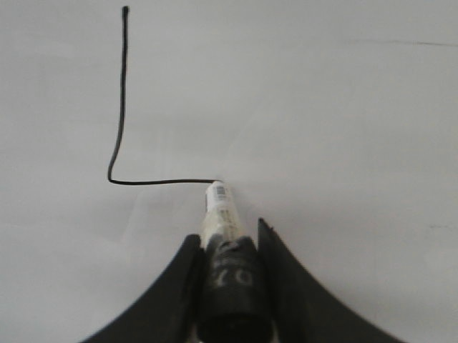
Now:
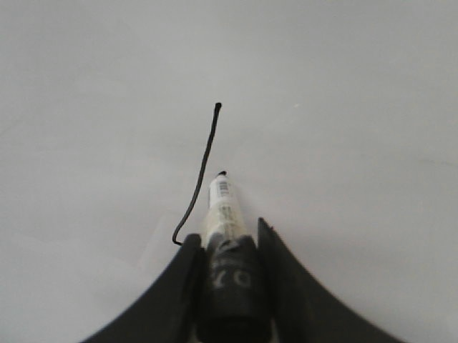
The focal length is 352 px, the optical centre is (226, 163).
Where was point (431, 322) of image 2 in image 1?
[376, 224]
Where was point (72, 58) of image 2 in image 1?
out of view
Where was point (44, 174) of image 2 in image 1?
out of view
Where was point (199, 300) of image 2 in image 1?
on the gripper
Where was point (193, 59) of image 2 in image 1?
out of view
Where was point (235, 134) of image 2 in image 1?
[147, 43]
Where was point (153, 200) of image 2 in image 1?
[78, 135]
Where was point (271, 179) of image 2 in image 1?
[194, 91]
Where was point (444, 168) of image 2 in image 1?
[365, 47]
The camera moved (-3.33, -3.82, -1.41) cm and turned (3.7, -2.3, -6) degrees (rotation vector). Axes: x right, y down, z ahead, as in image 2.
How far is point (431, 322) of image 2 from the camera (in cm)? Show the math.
Match in image 1: (376, 224)
Lens distortion: small
Corrected for the turn = (376, 224) rotated by (-3.7, 2.3, 6) degrees = (387, 266)
Disparity in y = 266 − 322 = -56 px
Pixels from centre = 266 − 163 = 103 px
Depth = (focal length × move down − pixels from centre × move ahead) ÷ disparity = (352 × (-3.82) − 103 × (-1.41)) ÷ (-56) = (-1344.64 − (-145.23)) ÷ (-56) = -1199.41 ÷ (-56) = 21.4 cm
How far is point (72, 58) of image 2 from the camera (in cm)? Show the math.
Match in image 1: out of view, so can't triangulate
Estimated depth ≈ 22.3 cm
